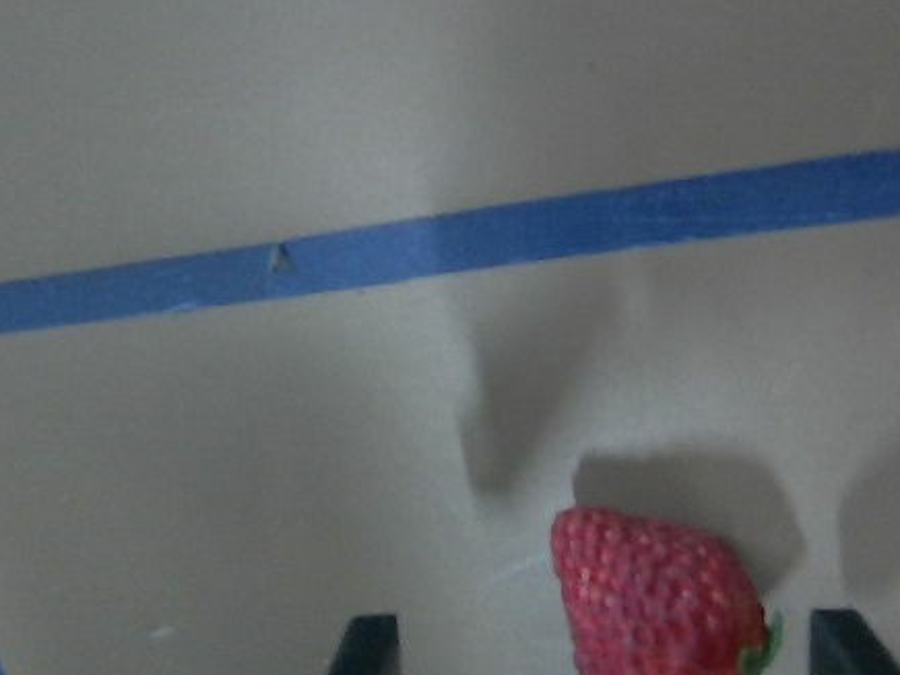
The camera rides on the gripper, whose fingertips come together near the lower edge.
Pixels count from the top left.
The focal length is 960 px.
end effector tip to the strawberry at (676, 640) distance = 22 millimetres
